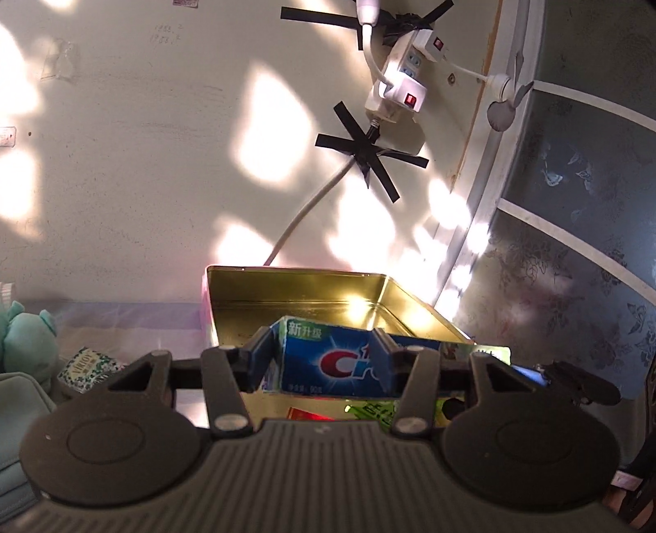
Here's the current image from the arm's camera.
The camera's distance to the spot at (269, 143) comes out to three hundred seventy-eight millimetres.
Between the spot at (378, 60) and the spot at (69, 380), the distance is five hundred fifty-one millimetres.
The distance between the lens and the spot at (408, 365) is one hundred five millimetres.
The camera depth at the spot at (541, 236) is four hundred eighty-two millimetres.
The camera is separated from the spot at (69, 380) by one hundred ninety-two millimetres.
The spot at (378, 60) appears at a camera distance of three hundred eighty millimetres.
